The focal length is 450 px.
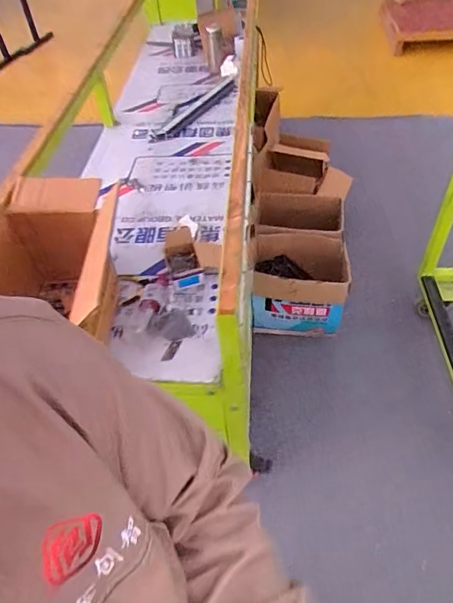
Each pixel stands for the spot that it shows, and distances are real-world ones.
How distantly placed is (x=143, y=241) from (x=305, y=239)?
66.4 centimetres

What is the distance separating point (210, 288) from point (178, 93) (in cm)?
122.5

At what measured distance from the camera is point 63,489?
223 millimetres

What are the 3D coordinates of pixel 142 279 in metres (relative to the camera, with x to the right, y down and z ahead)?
(-0.226, -0.060, 1.207)

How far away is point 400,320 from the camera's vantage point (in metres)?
1.997

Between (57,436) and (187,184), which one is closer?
(57,436)

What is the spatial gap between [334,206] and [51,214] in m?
1.257

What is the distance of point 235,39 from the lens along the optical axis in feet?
6.434

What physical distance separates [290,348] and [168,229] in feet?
2.616

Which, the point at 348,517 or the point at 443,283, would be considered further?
the point at 443,283

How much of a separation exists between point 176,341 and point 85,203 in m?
0.386

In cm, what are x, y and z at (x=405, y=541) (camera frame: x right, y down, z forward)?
(53.2, 71.7, 133.2)

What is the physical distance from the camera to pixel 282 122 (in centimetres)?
267.3

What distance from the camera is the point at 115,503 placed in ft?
0.810

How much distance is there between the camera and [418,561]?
4.254 feet

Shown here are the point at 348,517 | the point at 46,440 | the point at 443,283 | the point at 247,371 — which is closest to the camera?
the point at 46,440

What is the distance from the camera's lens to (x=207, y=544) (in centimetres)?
34.2

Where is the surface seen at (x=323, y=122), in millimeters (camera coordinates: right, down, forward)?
(560, -1034, 2581)

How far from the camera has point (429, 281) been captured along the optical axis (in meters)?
1.683

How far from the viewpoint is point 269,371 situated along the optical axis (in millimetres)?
1766

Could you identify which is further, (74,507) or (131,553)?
(131,553)

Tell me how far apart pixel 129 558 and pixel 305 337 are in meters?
1.635

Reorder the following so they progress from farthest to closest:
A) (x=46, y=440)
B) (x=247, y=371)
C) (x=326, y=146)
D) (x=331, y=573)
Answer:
1. (x=326, y=146)
2. (x=331, y=573)
3. (x=247, y=371)
4. (x=46, y=440)
